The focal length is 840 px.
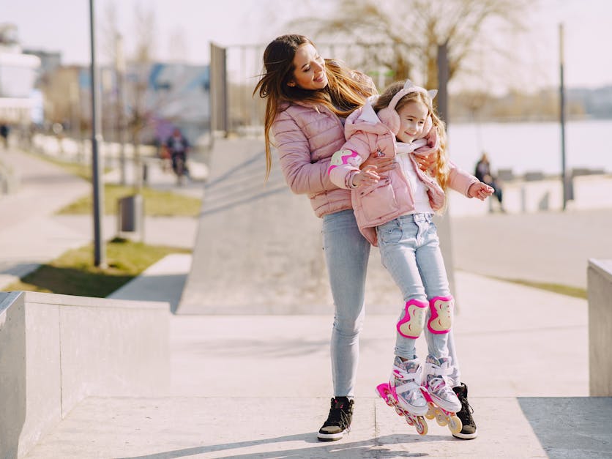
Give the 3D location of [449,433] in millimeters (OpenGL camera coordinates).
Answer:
(627, -892, -3660)

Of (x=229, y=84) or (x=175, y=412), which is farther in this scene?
(x=229, y=84)

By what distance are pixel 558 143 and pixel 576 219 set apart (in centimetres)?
1036

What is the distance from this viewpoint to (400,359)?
11.4ft

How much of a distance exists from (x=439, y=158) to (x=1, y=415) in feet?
6.68

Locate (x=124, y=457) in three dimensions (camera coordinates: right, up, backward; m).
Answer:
(-0.73, -0.91, -3.36)

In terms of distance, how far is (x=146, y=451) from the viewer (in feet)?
11.3

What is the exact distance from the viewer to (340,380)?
369 centimetres

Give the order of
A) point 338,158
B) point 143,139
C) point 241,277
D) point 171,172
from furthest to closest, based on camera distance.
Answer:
point 143,139 > point 171,172 > point 241,277 > point 338,158

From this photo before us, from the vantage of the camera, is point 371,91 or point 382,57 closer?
point 371,91

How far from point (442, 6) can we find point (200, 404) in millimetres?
24004

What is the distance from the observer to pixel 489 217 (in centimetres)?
2390

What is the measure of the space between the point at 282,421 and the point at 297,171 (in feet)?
3.84

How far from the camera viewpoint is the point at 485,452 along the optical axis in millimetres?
3334

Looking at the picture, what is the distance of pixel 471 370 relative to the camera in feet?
23.9

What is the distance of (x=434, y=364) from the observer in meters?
3.44

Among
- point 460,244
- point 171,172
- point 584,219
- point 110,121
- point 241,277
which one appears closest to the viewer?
point 241,277

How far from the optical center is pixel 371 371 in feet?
23.9

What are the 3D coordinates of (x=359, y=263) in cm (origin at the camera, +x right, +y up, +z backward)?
(23, -14, -360)

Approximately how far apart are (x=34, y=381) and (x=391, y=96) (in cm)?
188

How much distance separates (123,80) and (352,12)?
10.1m

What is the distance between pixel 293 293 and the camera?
970 cm

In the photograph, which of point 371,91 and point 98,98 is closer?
point 371,91
